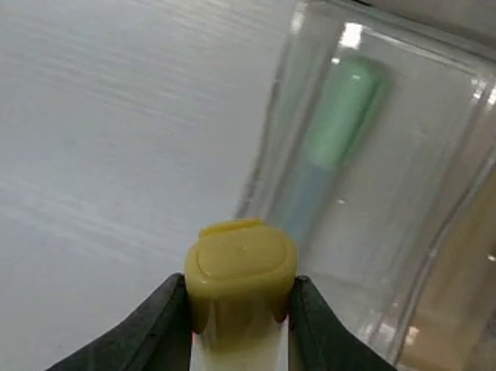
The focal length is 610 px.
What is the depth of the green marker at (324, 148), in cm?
27.8
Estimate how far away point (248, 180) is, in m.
0.289
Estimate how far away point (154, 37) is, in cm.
27.6
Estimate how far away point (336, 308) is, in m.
0.301
